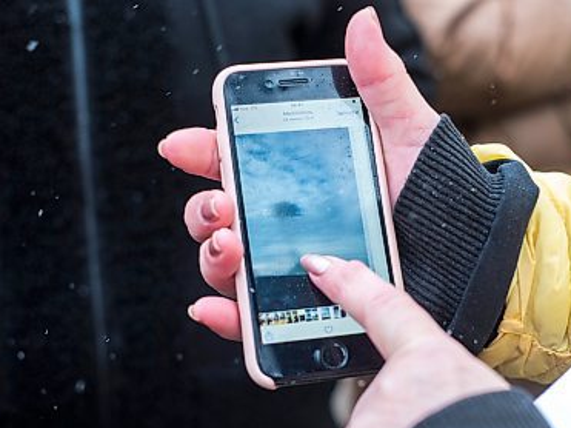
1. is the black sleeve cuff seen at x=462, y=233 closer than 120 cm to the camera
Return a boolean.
True
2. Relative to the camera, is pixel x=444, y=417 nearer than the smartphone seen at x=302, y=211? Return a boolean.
True
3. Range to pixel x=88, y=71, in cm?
Approx. 97.4 cm.
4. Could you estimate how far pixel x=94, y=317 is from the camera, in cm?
Approx. 100.0 cm.
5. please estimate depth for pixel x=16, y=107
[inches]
Approx. 37.4 in.
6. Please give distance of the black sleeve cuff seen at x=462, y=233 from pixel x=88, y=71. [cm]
Approx. 25.3 cm.
